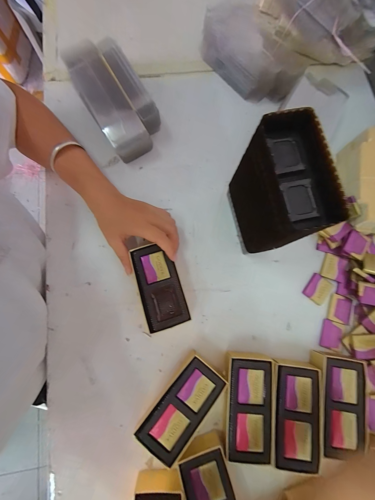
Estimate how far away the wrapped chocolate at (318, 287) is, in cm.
31.1
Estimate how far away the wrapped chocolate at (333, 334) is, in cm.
30.1
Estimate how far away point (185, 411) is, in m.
0.24
